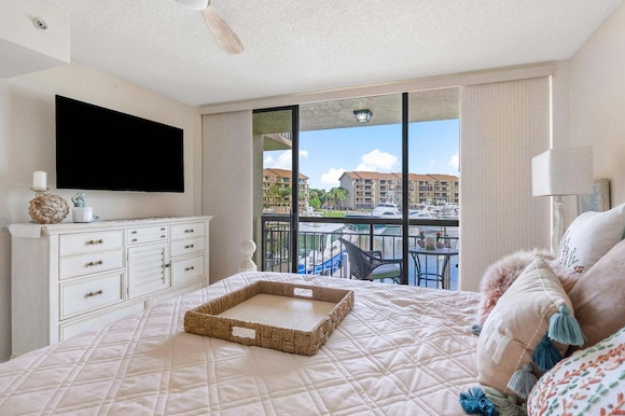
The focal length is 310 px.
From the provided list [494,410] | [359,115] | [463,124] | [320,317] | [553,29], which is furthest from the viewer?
[359,115]

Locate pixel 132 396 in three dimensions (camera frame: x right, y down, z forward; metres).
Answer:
(-0.46, 0.48, 0.81)

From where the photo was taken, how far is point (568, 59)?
256cm

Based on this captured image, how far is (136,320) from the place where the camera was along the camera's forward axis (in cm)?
129

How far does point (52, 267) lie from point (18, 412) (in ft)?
5.95

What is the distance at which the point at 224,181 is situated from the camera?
157 inches

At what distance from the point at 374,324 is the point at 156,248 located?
2.49 metres

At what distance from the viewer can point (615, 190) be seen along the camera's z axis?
6.42 feet

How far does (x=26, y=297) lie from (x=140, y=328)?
1738 mm

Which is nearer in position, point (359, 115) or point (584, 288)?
point (584, 288)

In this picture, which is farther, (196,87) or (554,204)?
(196,87)

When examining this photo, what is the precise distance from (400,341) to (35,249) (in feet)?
8.26

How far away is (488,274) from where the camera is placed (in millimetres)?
1223

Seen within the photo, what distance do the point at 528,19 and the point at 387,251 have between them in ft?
9.40

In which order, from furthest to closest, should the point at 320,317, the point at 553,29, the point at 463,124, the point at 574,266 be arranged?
the point at 463,124, the point at 553,29, the point at 320,317, the point at 574,266

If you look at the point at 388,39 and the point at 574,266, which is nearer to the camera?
the point at 574,266

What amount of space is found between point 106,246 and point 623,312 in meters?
3.02

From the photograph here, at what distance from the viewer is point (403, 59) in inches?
104

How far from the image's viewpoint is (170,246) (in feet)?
10.5

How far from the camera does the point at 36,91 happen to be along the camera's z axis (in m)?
2.54

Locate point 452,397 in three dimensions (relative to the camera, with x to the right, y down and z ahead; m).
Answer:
(0.36, 0.49, 0.79)

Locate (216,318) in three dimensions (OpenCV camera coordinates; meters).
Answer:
(-0.35, 0.41, 1.15)

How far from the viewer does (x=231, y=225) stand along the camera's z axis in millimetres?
3952
